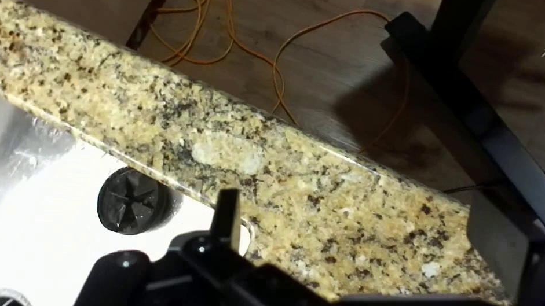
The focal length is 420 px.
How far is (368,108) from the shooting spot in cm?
120.5

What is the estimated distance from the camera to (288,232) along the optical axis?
33.7 cm

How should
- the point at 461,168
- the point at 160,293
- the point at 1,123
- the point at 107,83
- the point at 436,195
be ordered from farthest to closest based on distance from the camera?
the point at 461,168 > the point at 1,123 > the point at 107,83 > the point at 436,195 > the point at 160,293

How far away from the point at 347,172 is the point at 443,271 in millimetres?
103

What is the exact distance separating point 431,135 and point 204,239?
1.139 meters

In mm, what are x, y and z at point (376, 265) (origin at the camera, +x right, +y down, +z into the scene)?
(80, 87, 322)

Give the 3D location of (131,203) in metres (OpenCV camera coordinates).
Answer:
(-0.166, 0.061, 0.504)

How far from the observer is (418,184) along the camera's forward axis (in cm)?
33.3

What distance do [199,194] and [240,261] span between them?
0.830ft

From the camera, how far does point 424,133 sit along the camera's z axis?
116.6cm

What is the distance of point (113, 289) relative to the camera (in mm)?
97

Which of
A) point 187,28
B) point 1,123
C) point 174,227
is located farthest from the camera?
point 187,28

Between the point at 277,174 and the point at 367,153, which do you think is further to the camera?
the point at 367,153

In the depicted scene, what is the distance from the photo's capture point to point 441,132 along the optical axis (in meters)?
1.159

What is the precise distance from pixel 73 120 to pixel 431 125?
0.995 m

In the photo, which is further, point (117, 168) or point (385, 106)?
point (385, 106)

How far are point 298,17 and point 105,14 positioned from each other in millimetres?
547

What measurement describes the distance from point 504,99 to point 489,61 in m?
0.117

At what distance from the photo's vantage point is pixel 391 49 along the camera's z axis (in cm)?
122.7

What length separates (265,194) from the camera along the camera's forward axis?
34.7 cm

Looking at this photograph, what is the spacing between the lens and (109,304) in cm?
9.2

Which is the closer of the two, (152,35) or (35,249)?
(35,249)

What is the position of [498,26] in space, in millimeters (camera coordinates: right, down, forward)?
(638, -355, 1198)
